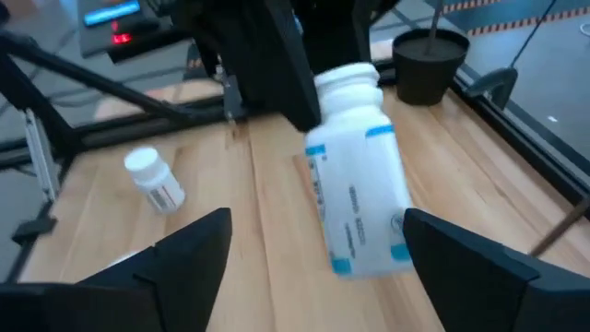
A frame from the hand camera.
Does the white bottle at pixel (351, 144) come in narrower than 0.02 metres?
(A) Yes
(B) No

(B) No

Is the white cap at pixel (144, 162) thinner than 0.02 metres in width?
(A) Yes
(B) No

(B) No

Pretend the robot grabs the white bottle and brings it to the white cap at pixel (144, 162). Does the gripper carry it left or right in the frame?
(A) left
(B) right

(A) left

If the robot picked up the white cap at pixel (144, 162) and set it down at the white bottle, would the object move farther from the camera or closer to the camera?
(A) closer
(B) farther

(A) closer

